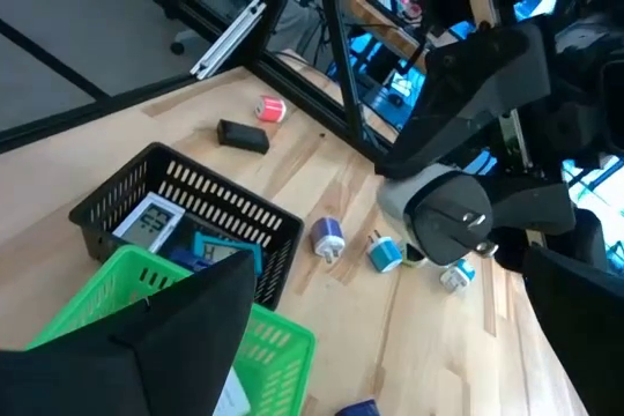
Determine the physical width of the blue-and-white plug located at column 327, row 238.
35mm

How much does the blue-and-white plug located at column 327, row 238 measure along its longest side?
50mm

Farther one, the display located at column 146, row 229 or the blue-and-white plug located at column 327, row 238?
the blue-and-white plug

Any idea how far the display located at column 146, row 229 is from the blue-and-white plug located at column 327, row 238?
175mm

